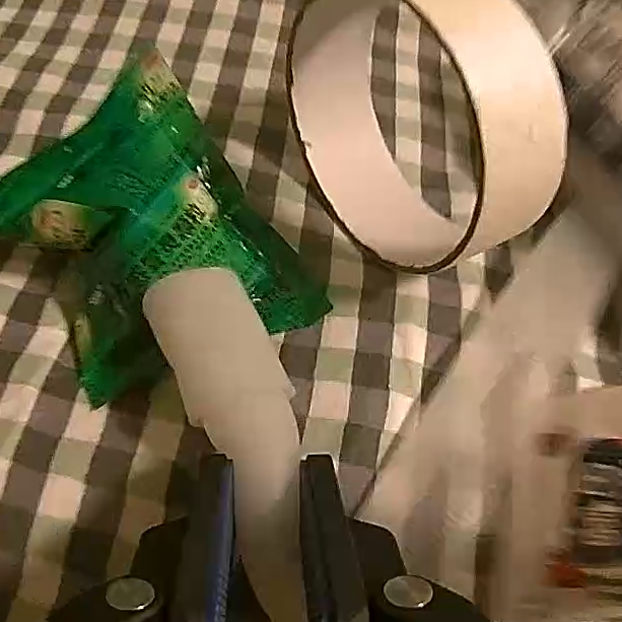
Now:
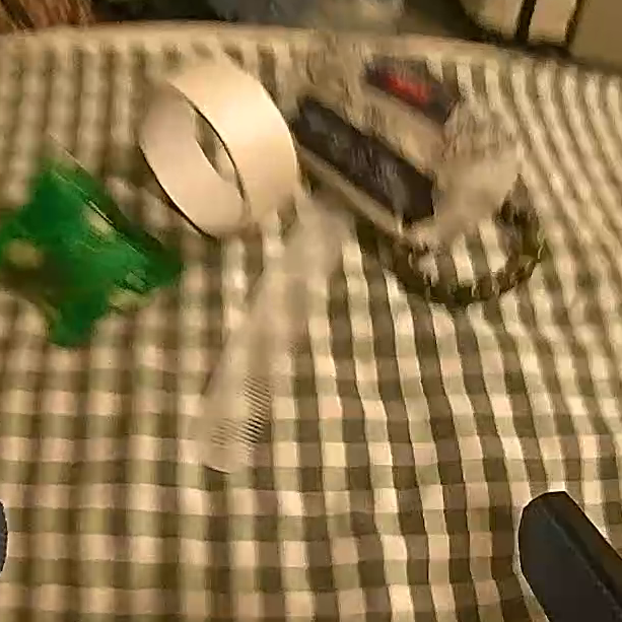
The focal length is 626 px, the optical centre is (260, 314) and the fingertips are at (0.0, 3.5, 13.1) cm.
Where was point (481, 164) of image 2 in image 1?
out of view
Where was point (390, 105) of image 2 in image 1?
out of view
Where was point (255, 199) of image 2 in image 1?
[492, 187]
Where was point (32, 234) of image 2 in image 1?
[88, 192]
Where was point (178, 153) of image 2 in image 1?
[348, 116]
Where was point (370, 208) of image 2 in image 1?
out of view
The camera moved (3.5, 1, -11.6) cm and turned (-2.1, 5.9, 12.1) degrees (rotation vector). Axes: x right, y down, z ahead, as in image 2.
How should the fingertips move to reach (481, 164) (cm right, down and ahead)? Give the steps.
Match in image 1: out of view, so can't triangulate
Estimated depth: about 27.1 cm
Right of the camera: about 10.2 cm
Down from the camera: about -6.9 cm
From the fingertips = (right, down, depth) - fingertips = (10.2, -6.9, 27.1) - (0.0, 3.5, 13.1) = (10.2, -10.4, 14.0) cm
Between the fingers? no
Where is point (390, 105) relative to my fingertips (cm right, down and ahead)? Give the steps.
Match in image 1: out of view, so can't triangulate
Estimated depth: about 29.0 cm
Right of the camera: about 6.4 cm
Down from the camera: about -10.3 cm
From the fingertips = (right, down, depth) - fingertips = (6.4, -10.3, 29.0) - (0.0, 3.5, 13.1) = (6.4, -13.8, 15.9) cm
Between the fingers? no
